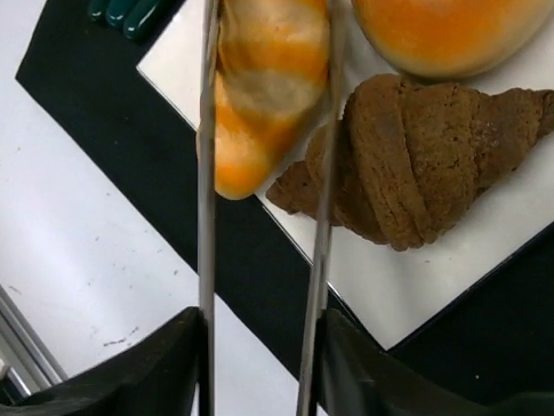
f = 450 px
- Estimate the left/right move needed to align the gripper with the black tray near (503, 343).
A. right 10.7cm B. left 10.7cm
- A
- How far is it, along the gripper's heading, from the fingertips to the orange bagel near (436, 34)?
A. 9.2cm B. 14.9cm
- A
- Measure how far the striped bread roll near (274, 30) is from the gripper's fingertips.
A. 27.0cm B. 8.5cm C. 18.3cm D. 12.5cm
- D
- Give the along-axis distance from the fingertip plane to the black tray near (503, 343). Report lengths in centimeters.
- 2.0cm
